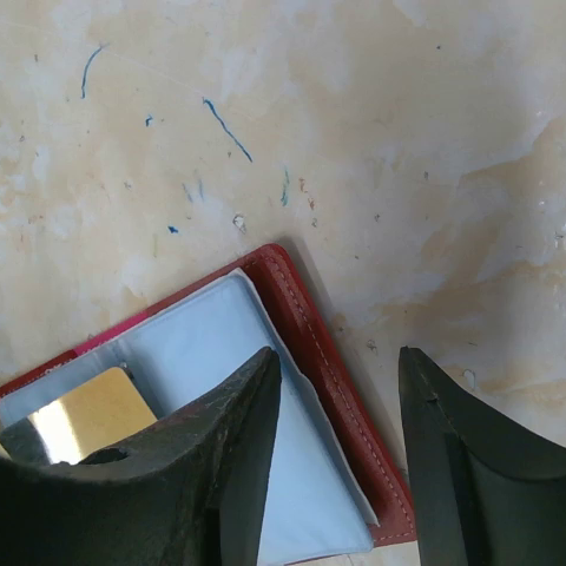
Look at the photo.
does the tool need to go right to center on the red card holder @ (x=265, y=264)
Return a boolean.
false
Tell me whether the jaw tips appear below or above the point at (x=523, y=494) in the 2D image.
above
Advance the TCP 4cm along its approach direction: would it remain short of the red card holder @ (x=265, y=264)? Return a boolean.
false
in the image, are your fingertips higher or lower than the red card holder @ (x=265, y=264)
lower
